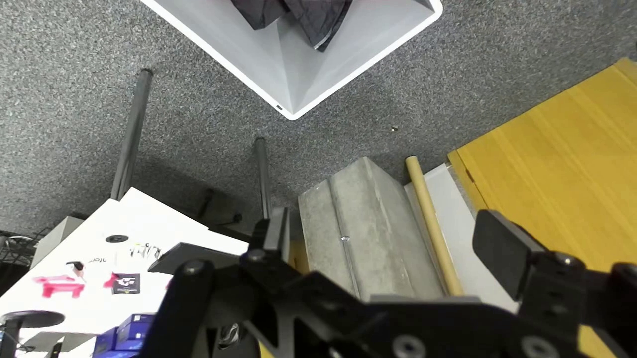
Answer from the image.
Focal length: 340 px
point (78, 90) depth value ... 1479 millimeters
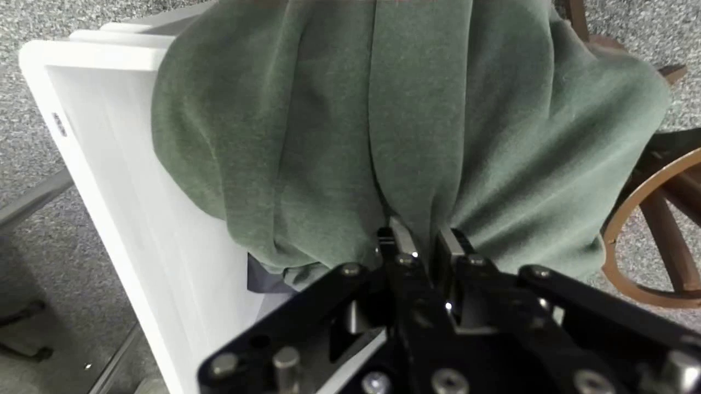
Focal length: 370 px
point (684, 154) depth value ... 409 millimeters
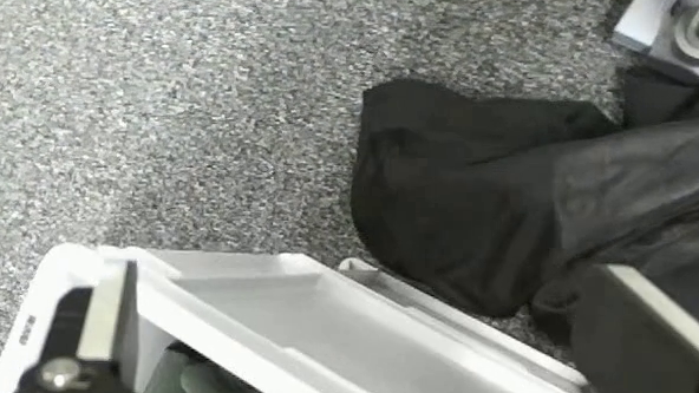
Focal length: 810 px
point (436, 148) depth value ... 993 millimeters
